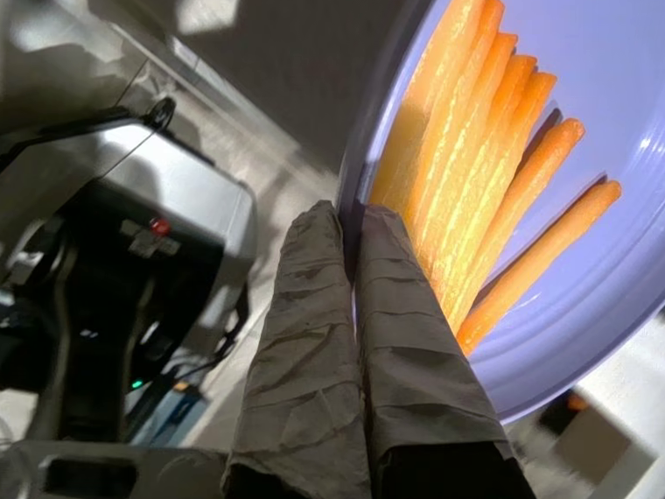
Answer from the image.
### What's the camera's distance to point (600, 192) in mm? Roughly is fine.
Around 207 millimetres

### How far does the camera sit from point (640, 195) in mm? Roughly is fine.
Around 221 millimetres

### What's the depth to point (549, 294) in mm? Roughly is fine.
Around 225 millimetres

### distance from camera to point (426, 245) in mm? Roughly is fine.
Around 153 millimetres

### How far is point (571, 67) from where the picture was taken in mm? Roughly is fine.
Around 176 millimetres

